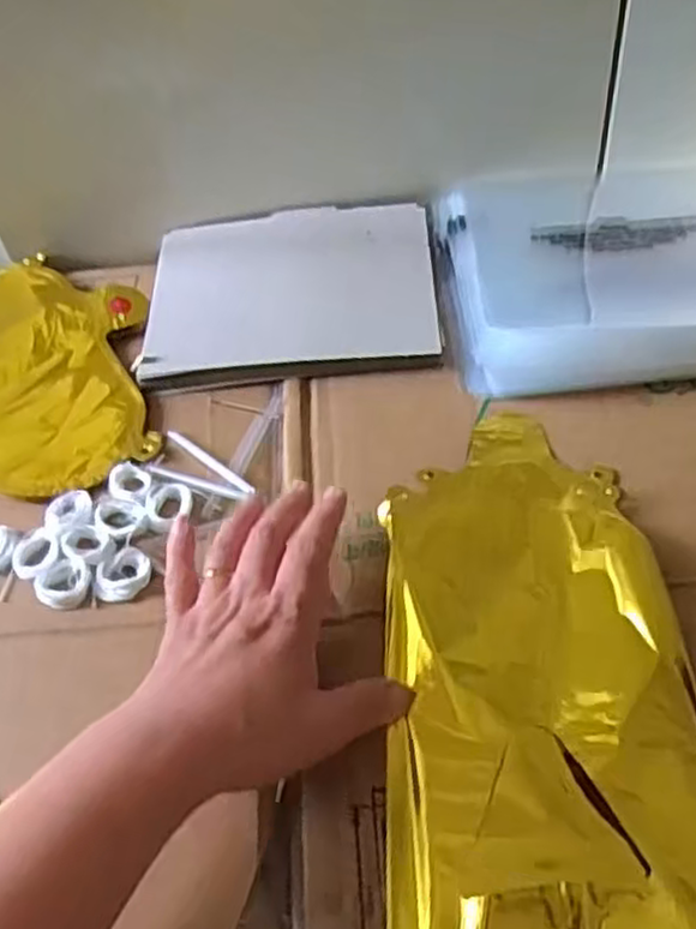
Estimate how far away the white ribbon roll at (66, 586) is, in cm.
44.3
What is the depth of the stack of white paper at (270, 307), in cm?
58.9
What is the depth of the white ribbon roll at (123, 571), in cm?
44.1
